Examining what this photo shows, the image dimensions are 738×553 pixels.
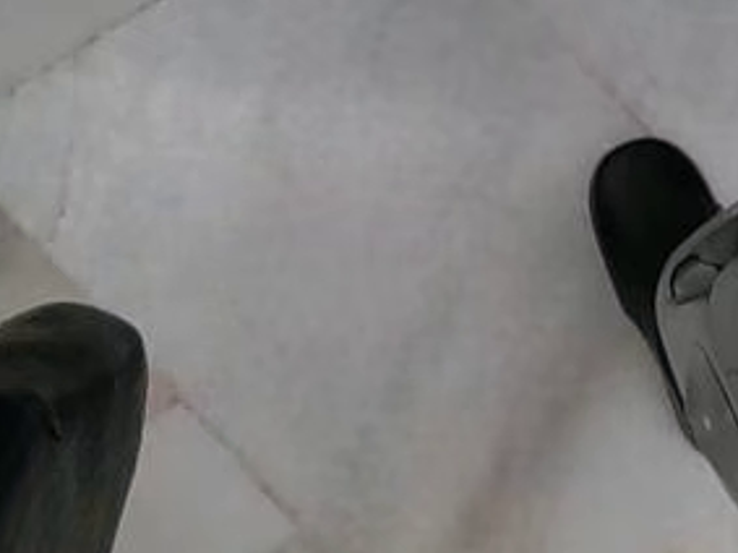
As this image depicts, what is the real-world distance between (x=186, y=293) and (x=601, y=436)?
0.879 feet

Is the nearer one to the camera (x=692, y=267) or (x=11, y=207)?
(x=692, y=267)

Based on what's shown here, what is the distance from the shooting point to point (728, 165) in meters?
0.609

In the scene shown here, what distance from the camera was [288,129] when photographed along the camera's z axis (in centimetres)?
64.7

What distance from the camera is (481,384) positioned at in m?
0.642

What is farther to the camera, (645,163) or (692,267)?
(645,163)

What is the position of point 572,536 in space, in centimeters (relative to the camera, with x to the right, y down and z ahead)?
(12.4, 15.8, 64.1)

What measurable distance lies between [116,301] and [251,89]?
0.516ft

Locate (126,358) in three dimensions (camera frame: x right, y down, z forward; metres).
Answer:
(-0.022, 0.007, 0.097)

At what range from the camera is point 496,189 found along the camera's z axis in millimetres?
631

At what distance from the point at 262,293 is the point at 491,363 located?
0.147 metres

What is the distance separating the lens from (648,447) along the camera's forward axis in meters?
0.629

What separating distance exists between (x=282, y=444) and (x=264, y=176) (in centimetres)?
16.6

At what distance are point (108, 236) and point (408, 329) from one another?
0.644ft

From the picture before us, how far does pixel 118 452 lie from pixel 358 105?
0.556 meters

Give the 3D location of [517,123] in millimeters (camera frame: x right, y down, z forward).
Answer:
(88, -90, 625)

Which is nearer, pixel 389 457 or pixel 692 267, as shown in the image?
pixel 692 267

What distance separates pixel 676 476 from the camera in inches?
24.71

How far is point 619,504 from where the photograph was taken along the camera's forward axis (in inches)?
24.99

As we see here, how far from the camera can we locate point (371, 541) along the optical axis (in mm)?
661

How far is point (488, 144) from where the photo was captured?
62.9cm
